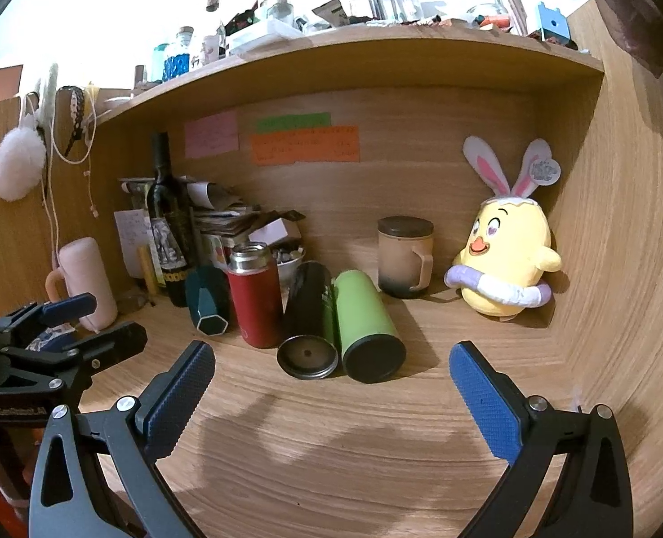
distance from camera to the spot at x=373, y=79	34.3 cm
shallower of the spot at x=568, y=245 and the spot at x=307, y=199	the spot at x=568, y=245
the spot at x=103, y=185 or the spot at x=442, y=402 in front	the spot at x=442, y=402
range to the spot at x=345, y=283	38.0 cm
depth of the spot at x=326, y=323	30.4 cm
